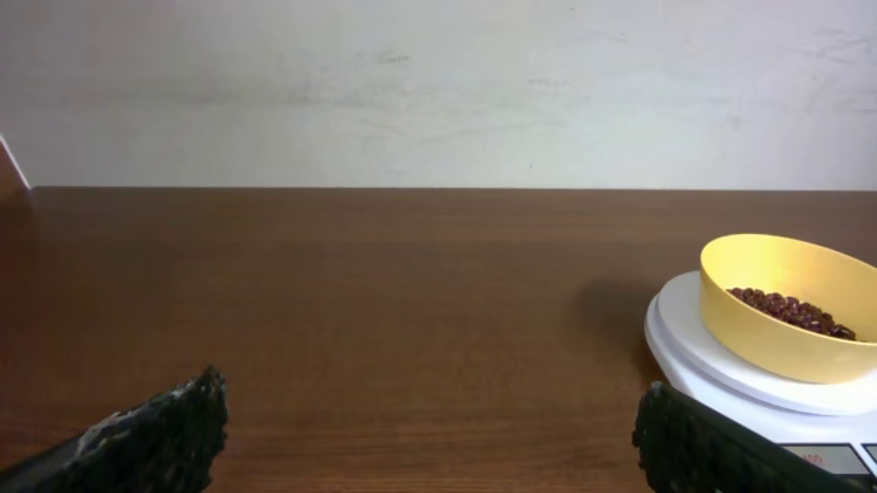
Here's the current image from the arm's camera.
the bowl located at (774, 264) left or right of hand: right
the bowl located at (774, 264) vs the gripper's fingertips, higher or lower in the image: higher
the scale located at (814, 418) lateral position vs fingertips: right by 227 mm
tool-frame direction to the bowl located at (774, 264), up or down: down
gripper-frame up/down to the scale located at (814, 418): down by 138 mm
